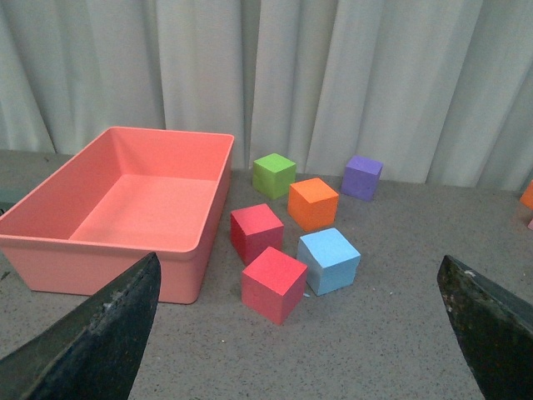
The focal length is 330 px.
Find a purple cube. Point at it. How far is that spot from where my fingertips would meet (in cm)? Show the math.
Where the fingertips would meet: pixel (299, 265), depth ~ 10.2 cm
Purple cube: pixel (361, 171), depth ~ 63.3 cm
Ahead = object depth - fingertip depth = 63.3 - 10.2 = 53.1 cm
Right of the fingertips ~ 17.3 cm
Down from the fingertips ~ -8.2 cm
Total distance = sqrt(ahead**2 + right**2 + down**2) = sqrt(53.1**2 + 17.3**2 + (-8.2)**2) = 56.4 cm
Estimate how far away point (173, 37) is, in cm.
61.0
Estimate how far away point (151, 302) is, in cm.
9.2
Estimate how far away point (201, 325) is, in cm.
40.1
